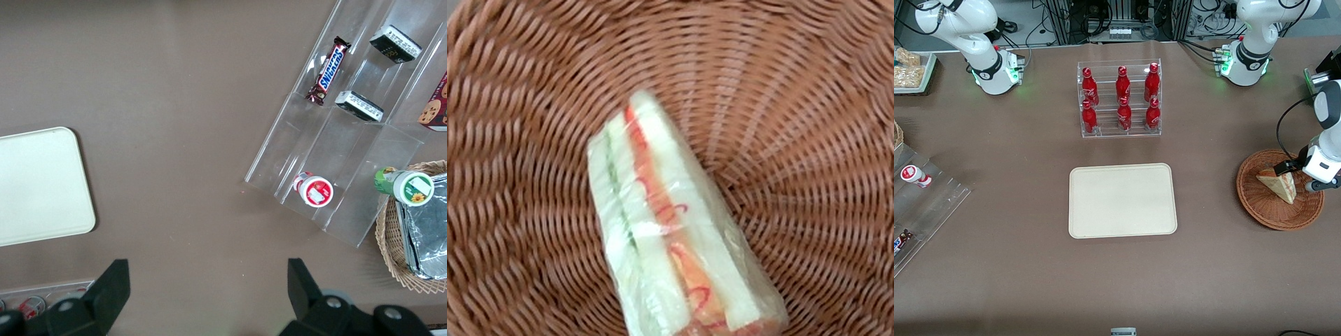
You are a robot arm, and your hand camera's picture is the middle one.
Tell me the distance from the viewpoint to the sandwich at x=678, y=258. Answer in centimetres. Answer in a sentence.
From the viewpoint of this photo, the sandwich at x=678, y=258 is 20.4 cm away.
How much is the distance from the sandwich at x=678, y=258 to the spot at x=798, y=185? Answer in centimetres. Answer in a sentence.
From the sandwich at x=678, y=258 to the spot at x=798, y=185 it is 10.9 cm.
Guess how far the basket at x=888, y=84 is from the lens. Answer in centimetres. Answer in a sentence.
From where the picture was taken, the basket at x=888, y=84 is about 25.9 cm away.
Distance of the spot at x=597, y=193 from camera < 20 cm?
no
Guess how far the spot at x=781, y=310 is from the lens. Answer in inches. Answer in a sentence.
Measured from the camera, the spot at x=781, y=310 is 8.3 in away.
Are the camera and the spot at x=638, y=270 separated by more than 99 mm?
yes
